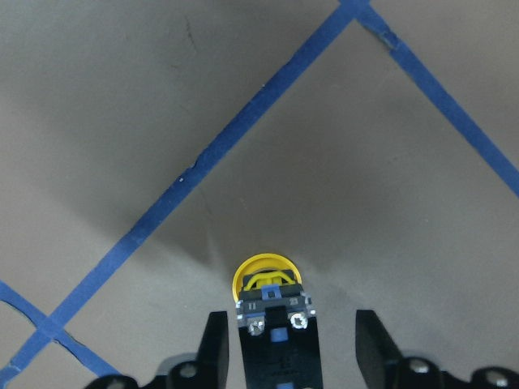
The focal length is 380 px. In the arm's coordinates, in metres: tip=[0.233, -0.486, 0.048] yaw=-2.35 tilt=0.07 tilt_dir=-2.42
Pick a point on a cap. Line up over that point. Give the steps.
Cap: at (264, 271)
Where the gripper would land: (291, 330)
Error right in the image ~ -0.008 m
Error up in the image ~ 0.016 m
Image right, in the arm's axes = (cos(yaw), sin(yaw)) = (cos(-2.35), sin(-2.35)) = (-0.703, -0.711)
Image up, in the arm's axes = (-sin(yaw), cos(yaw)) = (0.711, -0.703)
Move = error right * image right + error up * image up = -0.008 * (-0.703, -0.711) + 0.016 * (0.711, -0.703) = (0.017, -0.006) m
Goal = tip + move = (0.233, -0.486) + (0.017, -0.006) = (0.250, -0.492) m
Distance to move = sqrt(0.017**2 + (-0.006)**2) = 0.018 m
Lined up to begin with (within 0.02 m)? 0.018 < 0.02, so yes
